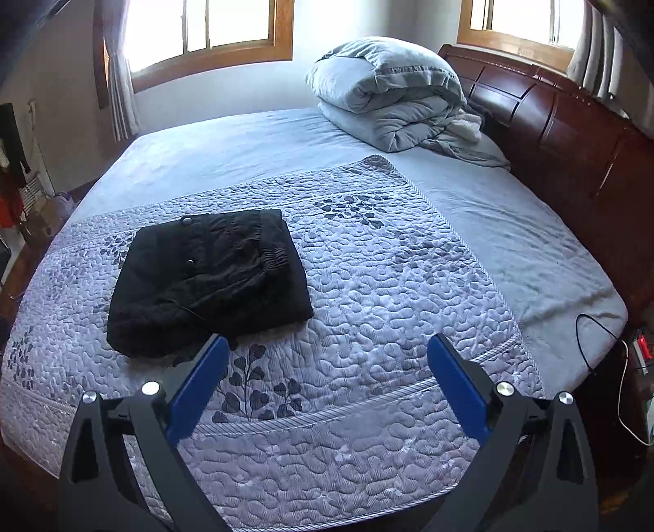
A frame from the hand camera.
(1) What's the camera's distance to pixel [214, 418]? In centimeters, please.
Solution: Around 28 centimeters.
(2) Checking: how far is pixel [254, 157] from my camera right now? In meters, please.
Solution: Its depth is about 0.84 meters.
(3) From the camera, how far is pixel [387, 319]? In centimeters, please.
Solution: It's roughly 39 centimeters from the lens.
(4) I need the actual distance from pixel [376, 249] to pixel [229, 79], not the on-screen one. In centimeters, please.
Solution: The distance is about 197 centimeters.
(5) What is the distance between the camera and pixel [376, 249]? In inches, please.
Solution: Roughly 20 inches.
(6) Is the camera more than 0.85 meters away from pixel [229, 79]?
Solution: yep
